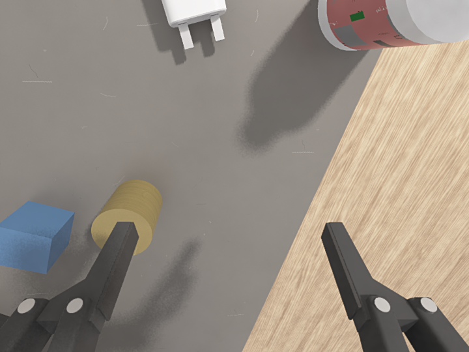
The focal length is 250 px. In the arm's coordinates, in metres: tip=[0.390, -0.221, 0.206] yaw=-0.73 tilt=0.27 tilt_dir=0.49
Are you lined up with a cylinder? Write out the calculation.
Cylinder: pixel (129, 207)
Going straight down, the gripper lands at: (218, 149)
Gap right in the picture ≈ -0.067 m
Gap up in the picture ≈ -0.027 m
Picture right, in the arm's axes = (cos(yaw), sin(yaw)) = (cos(-0.73), sin(-0.73)) = (0.745, -0.667)
Picture up, in the arm's axes = (-sin(yaw), cos(yaw)) = (0.667, 0.745)
Move = gap right × picture right + gap up × picture up = -0.067 × (0.745, -0.667) + (-0.027) × (0.667, 0.745) = (-0.068, 0.025) m
Target = tip + move = (0.390, -0.221) + (-0.068, 0.025) = (0.322, -0.196) m
Length of the move = √((-0.068)² + 0.025²) = 0.072 m
Lined up (within 0.02 m)? 0.072 ≥ 0.02, so no
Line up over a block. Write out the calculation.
Block: pixel (34, 236)
Going straight down, the gripper lands at: (218, 149)
Gap right in the picture ≈ -0.143 m
Gap up in the picture ≈ -0.054 m
Picture right, in the arm's axes = (cos(yaw), sin(yaw)) = (cos(-0.73), sin(-0.73)) = (0.745, -0.667)
Picture up, in the arm's axes = (-sin(yaw), cos(yaw)) = (0.667, 0.745)
Move = gap right × picture right + gap up × picture up = -0.143 × (0.745, -0.667) + (-0.054) × (0.667, 0.745) = (-0.143, 0.055) m
Target = tip + move = (0.390, -0.221) + (-0.143, 0.055) = (0.247, -0.166) m
Length of the move = √((-0.143)² + 0.055²) = 0.153 m
Lined up before moving (within 0.02 m)? 0.153 ≥ 0.02, so no
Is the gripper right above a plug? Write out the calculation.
Plug: pixel (195, 14)
Going straight down, the gripper lands at: (218, 149)
Gap right in the picture ≈ -0.013 m
Gap up in the picture ≈ 0.096 m
Picture right, in the arm's axes = (cos(yaw), sin(yaw)) = (cos(-0.73), sin(-0.73)) = (0.745, -0.667)
Picture up, in the arm's axes = (-sin(yaw), cos(yaw)) = (0.667, 0.745)
Move = gap right × picture right + gap up × picture up = -0.013 × (0.745, -0.667) + 0.096 × (0.667, 0.745) = (0.054, 0.080) m
Target = tip + move = (0.390, -0.221) + (0.054, 0.080) = (0.444, -0.141) m
Length of the move = √(0.054² + 0.080²) = 0.097 m
Lined up (within 0.02 m)? 0.097 ≥ 0.02, so no
